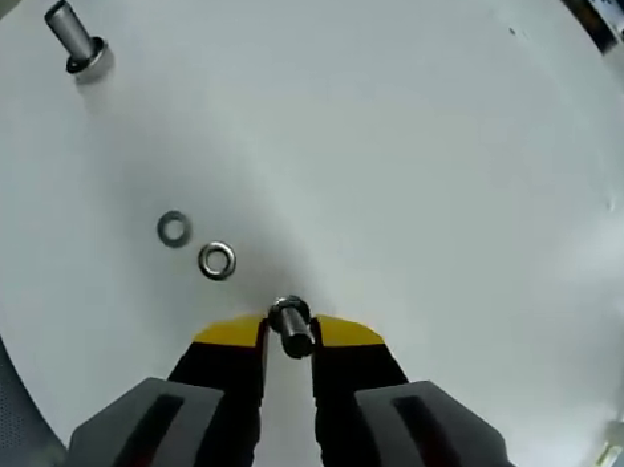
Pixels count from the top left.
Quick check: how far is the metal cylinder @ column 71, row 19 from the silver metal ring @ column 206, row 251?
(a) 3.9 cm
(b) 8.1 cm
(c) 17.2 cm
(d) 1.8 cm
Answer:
c
